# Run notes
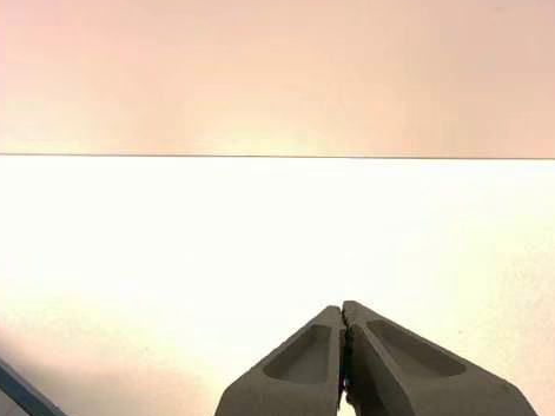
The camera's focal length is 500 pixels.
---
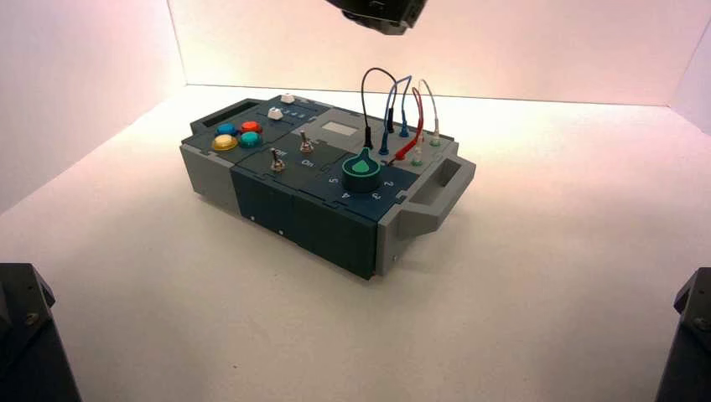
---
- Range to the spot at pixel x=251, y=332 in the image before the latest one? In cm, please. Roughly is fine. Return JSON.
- {"value_cm": 44}
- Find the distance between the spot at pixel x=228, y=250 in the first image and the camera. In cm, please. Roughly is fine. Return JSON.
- {"value_cm": 51}
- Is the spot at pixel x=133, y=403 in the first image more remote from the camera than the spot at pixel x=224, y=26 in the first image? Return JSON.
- {"value": false}
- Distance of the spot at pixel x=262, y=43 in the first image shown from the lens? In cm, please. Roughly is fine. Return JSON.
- {"value_cm": 49}
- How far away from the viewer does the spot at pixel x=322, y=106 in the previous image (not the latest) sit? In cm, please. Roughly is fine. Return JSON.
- {"value_cm": 53}
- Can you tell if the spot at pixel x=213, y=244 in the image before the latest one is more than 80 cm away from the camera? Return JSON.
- {"value": false}
